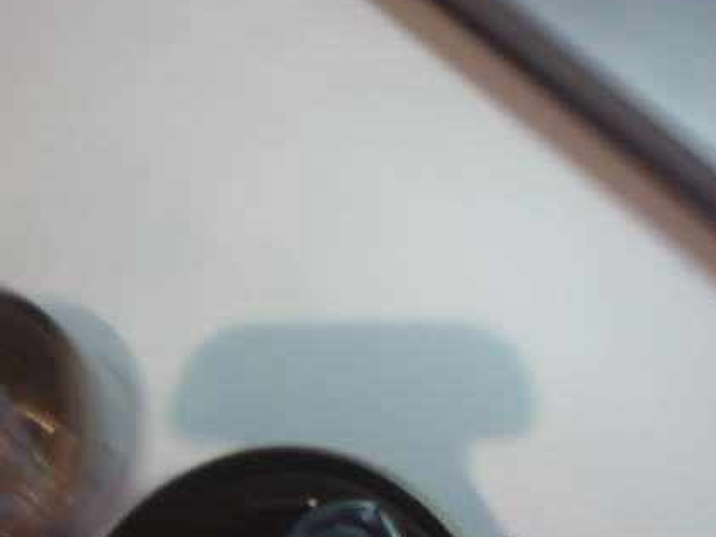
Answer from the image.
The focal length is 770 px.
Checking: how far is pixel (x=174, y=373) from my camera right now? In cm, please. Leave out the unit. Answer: 18.9
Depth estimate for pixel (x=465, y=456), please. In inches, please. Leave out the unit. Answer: 7.0
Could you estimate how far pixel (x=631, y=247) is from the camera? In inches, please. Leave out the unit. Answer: 7.5
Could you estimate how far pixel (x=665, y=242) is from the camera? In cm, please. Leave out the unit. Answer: 19.0
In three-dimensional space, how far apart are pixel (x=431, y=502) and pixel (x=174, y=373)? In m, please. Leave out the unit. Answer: 0.069
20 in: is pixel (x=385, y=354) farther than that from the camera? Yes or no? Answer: No.
